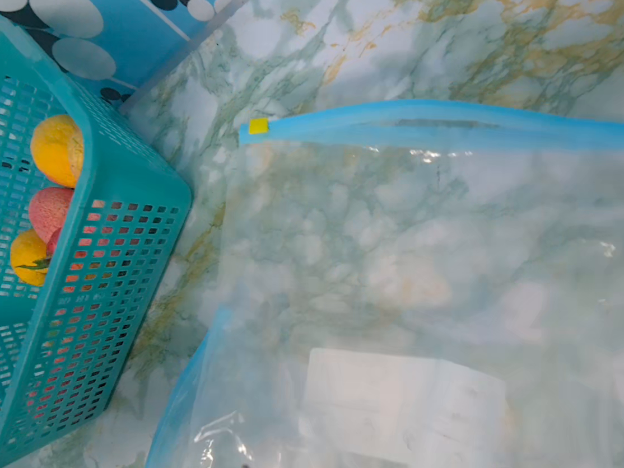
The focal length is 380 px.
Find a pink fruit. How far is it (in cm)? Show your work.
Pixel: (50, 204)
Edges: (39, 236), (55, 187)
Span in pixels = √((55 − 39)² + (236 − 187)²) = 52 px
Physical span ≈ 5.2 cm
Distance from the camera = focal length × physical span ÷ span in pixels = 380 × 5.2 ÷ 52 = 38.0 cm
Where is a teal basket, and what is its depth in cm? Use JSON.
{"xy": [28, 349], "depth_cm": 29.5}
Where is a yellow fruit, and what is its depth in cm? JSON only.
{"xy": [58, 136], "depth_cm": 37.1}
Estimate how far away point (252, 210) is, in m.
0.31
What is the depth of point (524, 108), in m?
0.21
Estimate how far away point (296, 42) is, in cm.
29.4
